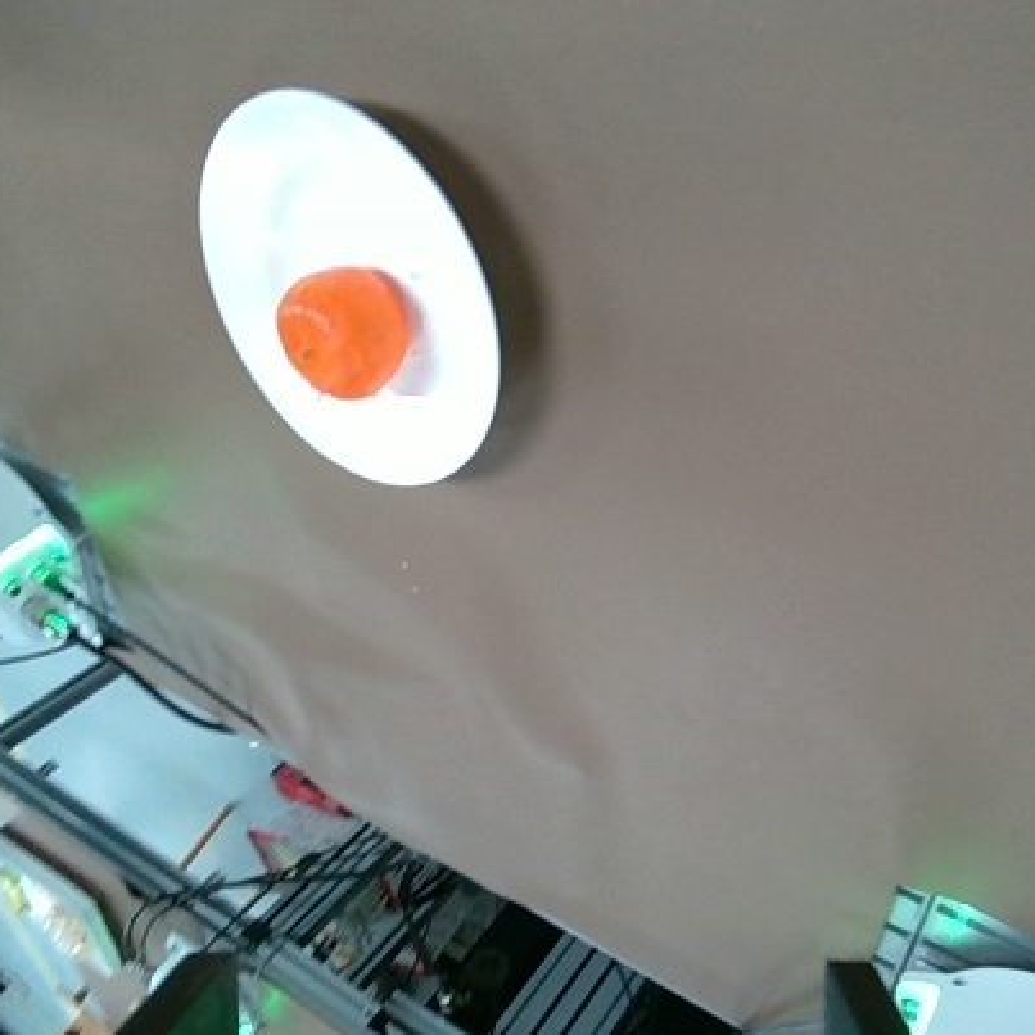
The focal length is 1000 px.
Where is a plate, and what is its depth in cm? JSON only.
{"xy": [430, 347], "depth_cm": 58.4}
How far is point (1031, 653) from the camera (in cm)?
48.2
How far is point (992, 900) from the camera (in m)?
0.58
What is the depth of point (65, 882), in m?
1.78
